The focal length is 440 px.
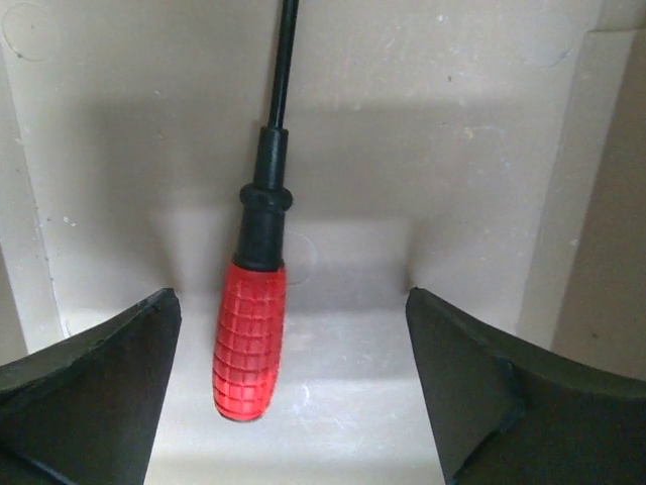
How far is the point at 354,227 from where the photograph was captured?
0.141 m

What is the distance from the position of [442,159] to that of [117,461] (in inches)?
4.64

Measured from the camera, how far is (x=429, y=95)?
12.7 cm

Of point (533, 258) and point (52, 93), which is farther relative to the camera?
point (533, 258)

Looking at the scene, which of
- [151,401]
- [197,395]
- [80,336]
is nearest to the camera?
[80,336]

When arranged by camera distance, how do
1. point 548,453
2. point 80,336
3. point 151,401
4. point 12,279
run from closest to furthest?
point 548,453
point 80,336
point 151,401
point 12,279

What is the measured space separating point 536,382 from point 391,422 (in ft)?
0.365

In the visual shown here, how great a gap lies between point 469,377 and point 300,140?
78 mm

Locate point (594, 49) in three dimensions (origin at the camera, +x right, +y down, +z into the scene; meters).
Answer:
(0.075, -0.053, 0.124)

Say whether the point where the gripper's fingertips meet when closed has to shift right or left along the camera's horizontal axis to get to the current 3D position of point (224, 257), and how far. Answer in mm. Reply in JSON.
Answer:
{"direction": "left", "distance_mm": 23}

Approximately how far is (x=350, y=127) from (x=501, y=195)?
5.2 cm

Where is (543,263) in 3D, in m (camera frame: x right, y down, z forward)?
(0.073, 0.007, 0.148)

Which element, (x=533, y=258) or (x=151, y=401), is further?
(x=533, y=258)

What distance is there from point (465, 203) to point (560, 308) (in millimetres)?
50

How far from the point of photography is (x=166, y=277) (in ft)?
0.472

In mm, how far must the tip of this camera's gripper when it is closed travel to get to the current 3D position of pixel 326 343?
22

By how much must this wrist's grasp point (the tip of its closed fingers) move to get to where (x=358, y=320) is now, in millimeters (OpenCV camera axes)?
(22, 8, 6)

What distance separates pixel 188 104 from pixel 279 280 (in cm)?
5.9

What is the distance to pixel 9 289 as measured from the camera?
0.140 meters

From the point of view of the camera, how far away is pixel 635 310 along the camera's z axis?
0.121 metres

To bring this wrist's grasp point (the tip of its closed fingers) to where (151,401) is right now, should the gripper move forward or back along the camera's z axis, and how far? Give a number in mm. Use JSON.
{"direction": "back", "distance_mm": 32}

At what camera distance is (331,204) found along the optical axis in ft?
0.451

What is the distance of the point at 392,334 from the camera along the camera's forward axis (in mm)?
158

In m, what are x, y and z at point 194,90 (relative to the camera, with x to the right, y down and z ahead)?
(-0.037, -0.043, 0.123)

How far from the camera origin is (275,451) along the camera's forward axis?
0.176 m

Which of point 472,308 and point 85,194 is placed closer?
point 85,194

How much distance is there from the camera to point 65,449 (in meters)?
0.073
